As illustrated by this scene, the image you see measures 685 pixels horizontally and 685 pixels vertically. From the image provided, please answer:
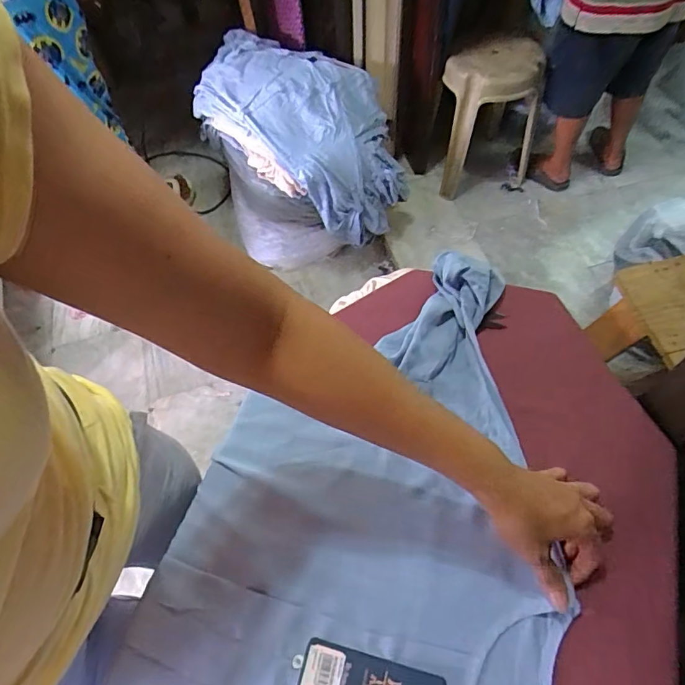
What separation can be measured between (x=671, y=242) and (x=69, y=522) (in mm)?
1478

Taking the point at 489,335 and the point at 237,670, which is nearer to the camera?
the point at 237,670

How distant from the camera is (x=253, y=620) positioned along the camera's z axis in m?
0.444

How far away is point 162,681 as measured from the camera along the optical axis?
42.3cm

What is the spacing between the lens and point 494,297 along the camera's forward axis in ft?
1.902

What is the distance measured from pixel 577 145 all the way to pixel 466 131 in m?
0.548

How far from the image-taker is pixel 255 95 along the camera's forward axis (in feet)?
4.615

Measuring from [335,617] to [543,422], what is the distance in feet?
0.951

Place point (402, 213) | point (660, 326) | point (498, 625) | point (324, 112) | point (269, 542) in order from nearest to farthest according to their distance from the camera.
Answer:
point (498, 625)
point (269, 542)
point (660, 326)
point (324, 112)
point (402, 213)

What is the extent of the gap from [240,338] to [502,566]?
0.324 meters

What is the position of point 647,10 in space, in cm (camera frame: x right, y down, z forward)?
(80.3, -87.5, 126.4)

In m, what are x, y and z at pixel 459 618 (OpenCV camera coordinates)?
(0.104, 0.246, 0.427)

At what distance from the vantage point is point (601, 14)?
129.7 centimetres

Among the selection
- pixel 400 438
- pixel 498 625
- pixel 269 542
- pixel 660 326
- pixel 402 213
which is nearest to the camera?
pixel 400 438

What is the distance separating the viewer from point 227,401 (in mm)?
1502

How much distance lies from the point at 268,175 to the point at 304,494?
44.22 inches

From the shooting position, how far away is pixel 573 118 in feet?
5.229

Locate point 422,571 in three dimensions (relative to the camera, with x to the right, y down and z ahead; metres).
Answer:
(0.075, 0.215, 0.450)

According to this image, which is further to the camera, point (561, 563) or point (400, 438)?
point (561, 563)

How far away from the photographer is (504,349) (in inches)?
22.47

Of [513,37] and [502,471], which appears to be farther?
[513,37]

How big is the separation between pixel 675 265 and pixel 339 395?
0.951m

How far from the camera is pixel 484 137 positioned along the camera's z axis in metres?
1.843
